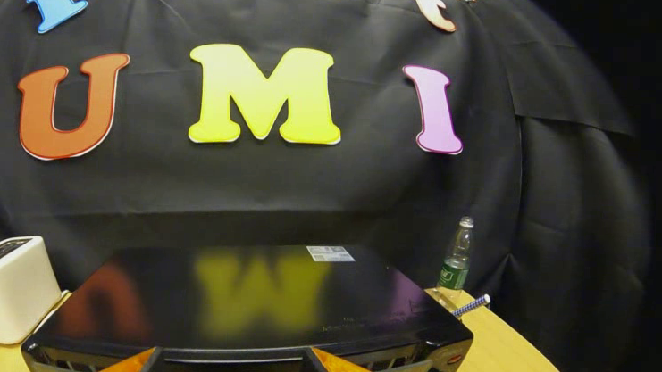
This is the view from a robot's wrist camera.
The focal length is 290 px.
How far is the electric oven located at x=249, y=312 from where the picture was taken? (in inches)

Roughly 6.5 inches

How far does point x=191, y=122 lie from the point of view of this shot? (in inches)

Roughly 20.2 inches

What's the z-distance of the white toaster located at x=4, y=290 from the camera? (in inches)

Roughly 6.5 inches

What distance separates the bottle located at x=456, y=257 from the camera? (in inches)

Roughly 19.3 inches

With point x=201, y=283 as zero, what's the depth of point x=200, y=222? (in inches)

Roughly 12.4 inches

